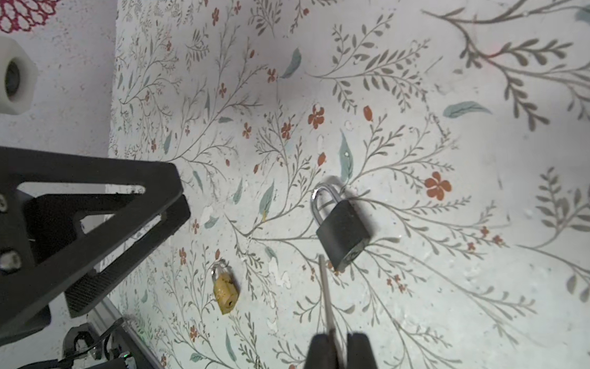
(1) Who's closer to the camera, pixel x=191, y=359 or the key at x=325, y=297?
Solution: The key at x=325, y=297
(2) Please estimate how far the brass padlock at x=225, y=286 lies from the key at x=325, y=297. (Unit: cm)
Solution: 13.0 cm
(3) How far off is the brass padlock at x=225, y=286 from whoever took this picture in cm?
Solution: 33.2 cm
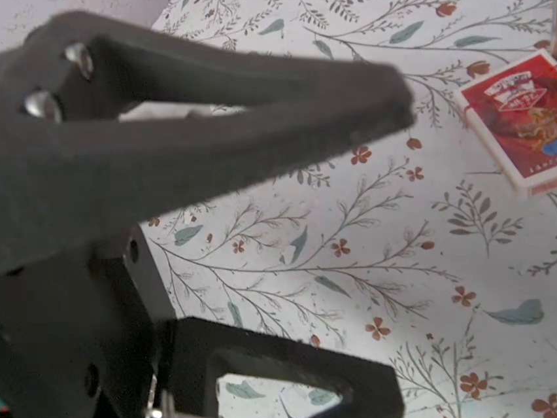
(4) Who's closer to the camera, pixel x=396, y=213 or pixel x=484, y=409?
Solution: Pixel x=484, y=409
(5) Please estimate how far pixel x=484, y=409 lies from pixel x=539, y=327. (Unit: cm)
Solution: 5.5 cm
(6) How far off is pixel x=412, y=286 from whoever took this picture in cm?
Solution: 32.9 cm
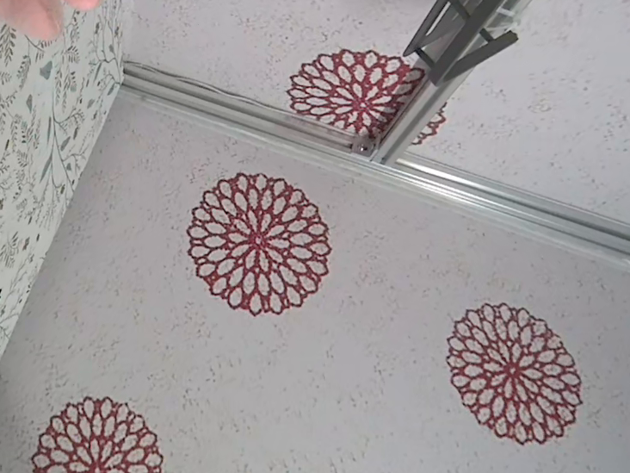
(7) Who's closer to the camera, pixel x=132, y=59 or pixel x=358, y=21?
Solution: Pixel x=358, y=21
(8) Please estimate how far pixel x=217, y=190 lies from pixel x=135, y=457. (Unit: cm)
Solution: 37.8 cm
(9) How far off is pixel x=466, y=163 from whoever took this picture in cm?
Solution: 95.1 cm
